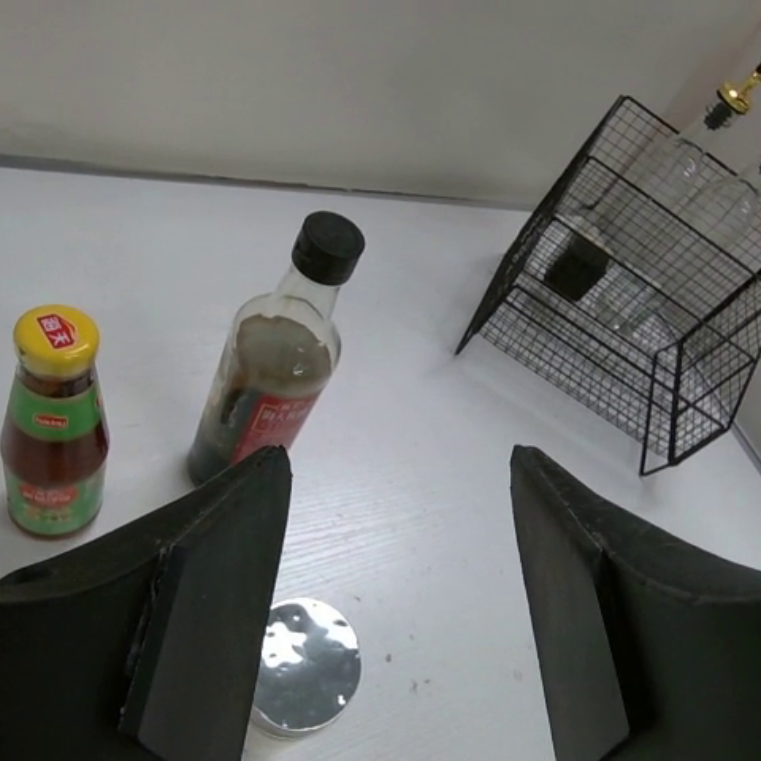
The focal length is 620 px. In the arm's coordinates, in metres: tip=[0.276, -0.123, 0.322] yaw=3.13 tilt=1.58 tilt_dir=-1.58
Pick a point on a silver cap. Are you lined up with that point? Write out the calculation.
Silver cap: pixel (303, 666)
Spot straight below the gripper: (196, 718)
Gap right in the image ≈ 0.025 m
Gap up in the image ≈ -0.004 m
Image right, in the arm's axes = (cos(yaw), sin(yaw)) = (cos(3.13), sin(3.13)) = (-1.000, 0.012)
Image up, in the arm's axes = (-sin(yaw), cos(yaw)) = (-0.012, -1.000)
Move = gap right × image right + gap up × image up = 0.025 × (-1.000, 0.012) + (-0.004) × (-0.012, -1.000) = (-0.025, 0.004) m
Goal = tip + move = (0.276, -0.123) + (-0.025, 0.004) = (0.251, -0.119) m
Distance to move = √((-0.025)² + 0.004²) = 0.025 m
Lined up (within 0.02 m)? 0.025 ≥ 0.02, so no
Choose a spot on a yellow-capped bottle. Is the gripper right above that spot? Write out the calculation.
Yellow-capped bottle: pixel (54, 419)
Spot straight below the gripper: (196, 718)
Gap right in the image ≈ -0.107 m
Gap up in the image ≈ 0.094 m
Image right, in the arm's axes = (cos(yaw), sin(yaw)) = (cos(3.13), sin(3.13)) = (-1.000, 0.012)
Image up, in the arm's axes = (-sin(yaw), cos(yaw)) = (-0.012, -1.000)
Move = gap right × image right + gap up × image up = -0.107 × (-1.000, 0.012) + 0.094 × (-0.012, -1.000) = (0.106, -0.095) m
Goal = tip + move = (0.276, -0.123) + (0.106, -0.095) = (0.382, -0.218) m
Distance to move = √(0.106² + (-0.095)²) = 0.142 m
Lined up (within 0.02 m)? 0.142 ≥ 0.02, so no
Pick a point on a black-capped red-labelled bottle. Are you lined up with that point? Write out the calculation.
Black-capped red-labelled bottle: pixel (275, 373)
Spot straight below the gripper: (196, 718)
Gap right in the image ≈ -0.013 m (measured parallel to the ground, though from here the point appears right of the landing spot)
Gap up in the image ≈ 0.139 m
Image right, in the arm's axes = (cos(yaw), sin(yaw)) = (cos(3.13), sin(3.13)) = (-1.000, 0.012)
Image up, in the arm's axes = (-sin(yaw), cos(yaw)) = (-0.012, -1.000)
Move = gap right × image right + gap up × image up = -0.013 × (-1.000, 0.012) + 0.139 × (-0.012, -1.000) = (0.011, -0.139) m
Goal = tip + move = (0.276, -0.123) + (0.011, -0.139) = (0.287, -0.262) m
Distance to move = √(0.011² + (-0.139)²) = 0.139 m
Lined up (within 0.02 m)? 0.139 ≥ 0.02, so no
